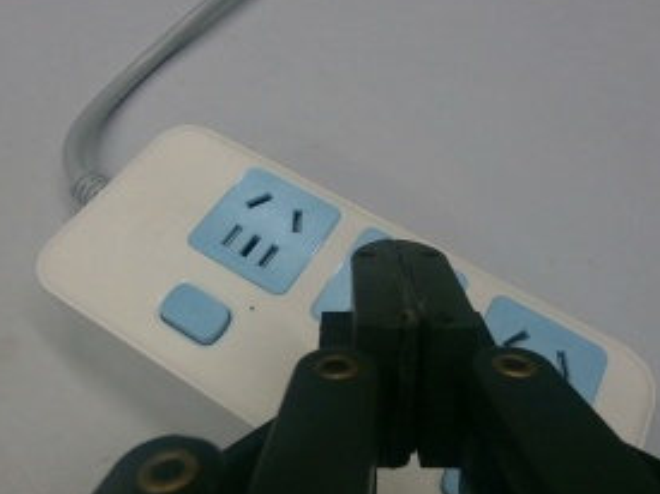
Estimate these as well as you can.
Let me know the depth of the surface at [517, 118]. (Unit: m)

In this image, the depth of the surface at [517, 118] is roughly 0.220 m.

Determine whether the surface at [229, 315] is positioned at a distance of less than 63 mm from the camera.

No.

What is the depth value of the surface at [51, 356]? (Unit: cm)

The estimated depth of the surface at [51, 356] from the camera is 16.4 cm.

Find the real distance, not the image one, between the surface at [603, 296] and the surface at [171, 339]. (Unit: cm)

The actual distance between the surface at [603, 296] and the surface at [171, 339] is close to 14.3 cm.

